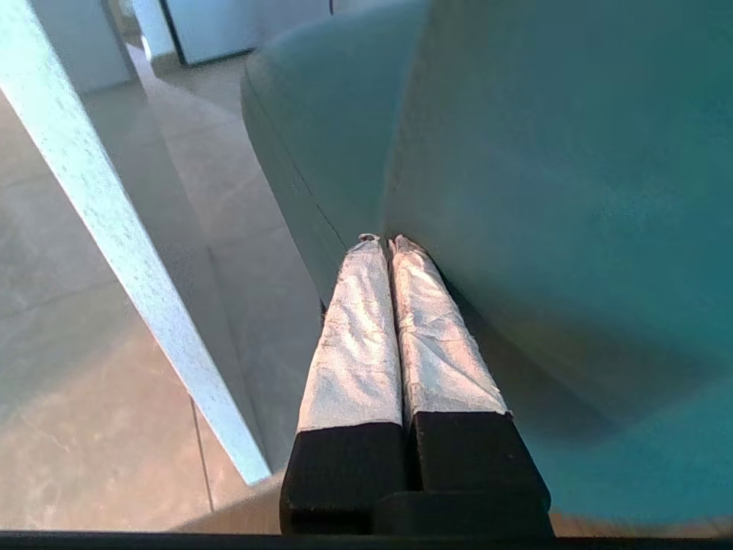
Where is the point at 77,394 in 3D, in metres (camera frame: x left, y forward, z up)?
(0.545, 0.900, -0.225)

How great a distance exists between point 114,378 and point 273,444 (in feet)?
1.167

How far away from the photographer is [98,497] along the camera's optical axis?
2.489 ft

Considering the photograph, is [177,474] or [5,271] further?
[5,271]

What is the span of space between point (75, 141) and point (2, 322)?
952 millimetres

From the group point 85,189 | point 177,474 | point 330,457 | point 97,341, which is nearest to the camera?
point 330,457

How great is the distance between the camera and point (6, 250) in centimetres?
121.5

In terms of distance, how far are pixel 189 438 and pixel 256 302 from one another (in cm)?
31.8

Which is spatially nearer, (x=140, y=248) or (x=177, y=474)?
(x=140, y=248)

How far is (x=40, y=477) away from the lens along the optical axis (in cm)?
78.5

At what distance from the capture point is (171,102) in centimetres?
175.8

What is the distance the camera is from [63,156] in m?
0.334

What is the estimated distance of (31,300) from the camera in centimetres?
108.5

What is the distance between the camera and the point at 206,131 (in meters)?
1.591

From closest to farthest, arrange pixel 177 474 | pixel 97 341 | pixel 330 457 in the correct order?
pixel 330 457 < pixel 177 474 < pixel 97 341

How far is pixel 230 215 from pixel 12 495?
75.3 cm

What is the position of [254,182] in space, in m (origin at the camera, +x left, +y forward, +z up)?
(0.312, 1.365, 0.258)

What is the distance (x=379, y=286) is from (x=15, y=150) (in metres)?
1.937

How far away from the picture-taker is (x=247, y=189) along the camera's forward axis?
53.06 inches

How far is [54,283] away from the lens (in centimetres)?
112.2

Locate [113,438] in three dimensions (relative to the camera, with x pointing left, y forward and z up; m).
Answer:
(0.440, 0.832, -0.284)

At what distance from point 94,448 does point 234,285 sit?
0.423 meters

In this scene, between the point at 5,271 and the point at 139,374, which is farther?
the point at 5,271
